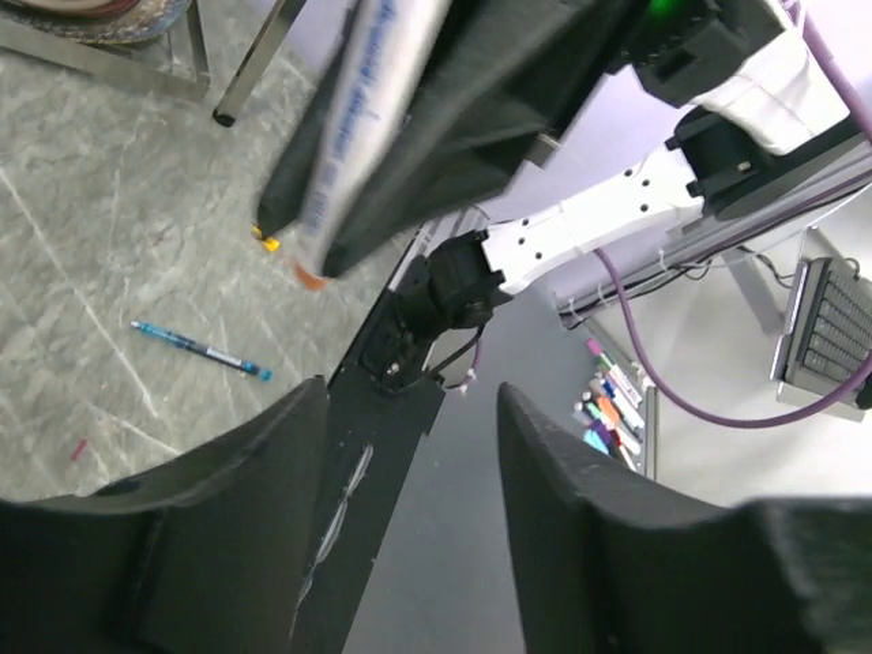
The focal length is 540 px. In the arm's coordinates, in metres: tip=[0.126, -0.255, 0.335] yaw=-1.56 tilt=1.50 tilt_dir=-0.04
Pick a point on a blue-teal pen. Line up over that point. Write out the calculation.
Blue-teal pen: pixel (185, 344)
Spot straight below the gripper: (114, 561)
Gap right in the picture ≈ -0.002 m
Gap up in the picture ≈ 0.169 m
Picture right, in the arm's axes = (cos(yaw), sin(yaw)) = (cos(-1.56), sin(-1.56)) = (0.011, -1.000)
Picture up, in the arm's axes = (-sin(yaw), cos(yaw)) = (1.000, 0.011)
Move = gap right × picture right + gap up × picture up = -0.002 × (0.011, -1.000) + 0.169 × (1.000, 0.011) = (0.169, 0.004) m
Target = tip + move = (0.126, -0.255) + (0.169, 0.004) = (0.295, -0.251) m
Length of the move = √(0.169² + 0.004²) = 0.169 m
Already lined up (within 0.02 m)? 0.169 ≥ 0.02, so no
